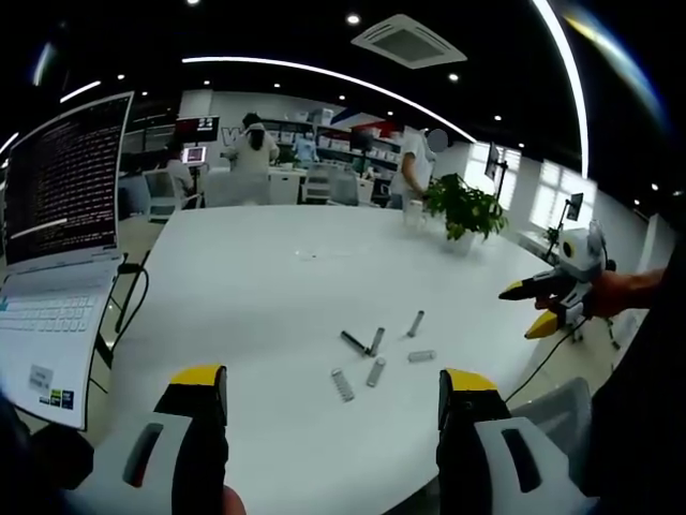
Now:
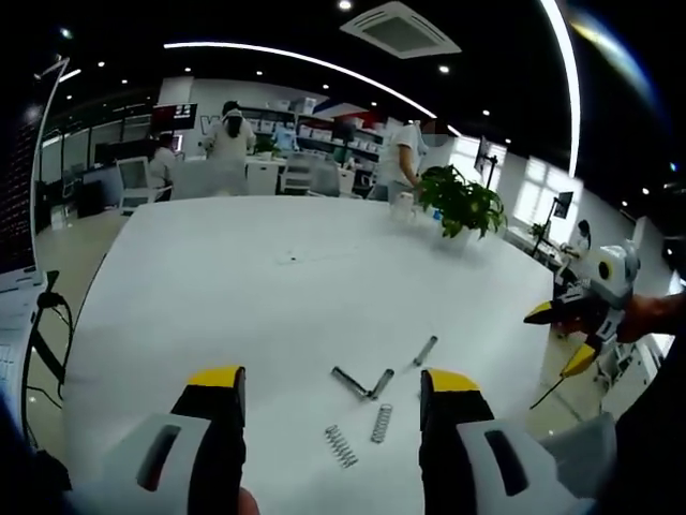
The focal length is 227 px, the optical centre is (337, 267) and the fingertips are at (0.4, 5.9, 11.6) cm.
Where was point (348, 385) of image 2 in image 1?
[352, 345]
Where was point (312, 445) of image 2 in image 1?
[321, 384]
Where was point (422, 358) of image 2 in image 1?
[414, 331]
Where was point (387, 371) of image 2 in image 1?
[379, 329]
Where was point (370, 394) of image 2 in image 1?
[368, 351]
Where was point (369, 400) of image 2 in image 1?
[368, 357]
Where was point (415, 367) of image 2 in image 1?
[409, 338]
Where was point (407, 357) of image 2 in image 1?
[402, 329]
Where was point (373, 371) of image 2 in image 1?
[371, 333]
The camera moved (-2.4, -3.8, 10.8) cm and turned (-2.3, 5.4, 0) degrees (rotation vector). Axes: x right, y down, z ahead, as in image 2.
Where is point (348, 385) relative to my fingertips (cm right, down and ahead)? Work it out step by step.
In image 1: (352, 345)
Lens distortion: too large to triangulate
Estimated depth: about 27.1 cm
Right of the camera: about 1.5 cm
Down from the camera: about 15.6 cm
Offset = (right, down, depth) - fingertips = (1.5, 15.6, 27.1) - (0.4, 5.9, 11.6) = (1.1, 9.7, 15.5) cm
If I closed now, would that point be between the fingertips? no
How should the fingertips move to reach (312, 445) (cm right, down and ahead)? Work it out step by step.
In image 1: (321, 384)
Lens distortion: too large to triangulate
Estimated depth: about 18.9 cm
Right of the camera: about -2.7 cm
Down from the camera: about 19.2 cm
Offset = (right, down, depth) - fingertips = (-2.7, 19.2, 18.9) - (0.4, 5.9, 11.6) = (-3.1, 13.3, 7.3) cm
If I closed now, would that point be between the fingertips? no
